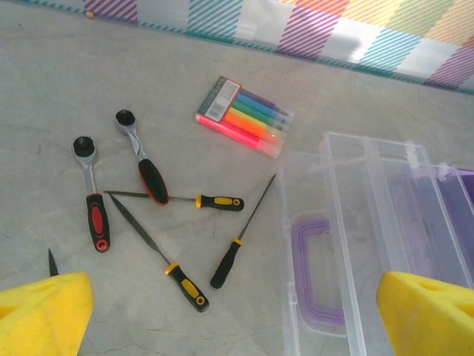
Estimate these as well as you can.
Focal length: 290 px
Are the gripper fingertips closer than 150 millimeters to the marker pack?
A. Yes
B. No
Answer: B. No
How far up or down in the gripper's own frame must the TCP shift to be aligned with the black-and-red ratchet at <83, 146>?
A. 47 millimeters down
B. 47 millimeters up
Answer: A. 47 millimeters down
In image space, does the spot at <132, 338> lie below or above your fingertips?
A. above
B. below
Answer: B. below
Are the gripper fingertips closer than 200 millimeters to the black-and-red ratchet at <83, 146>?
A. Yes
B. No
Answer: B. No
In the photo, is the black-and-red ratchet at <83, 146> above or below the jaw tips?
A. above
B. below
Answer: A. above
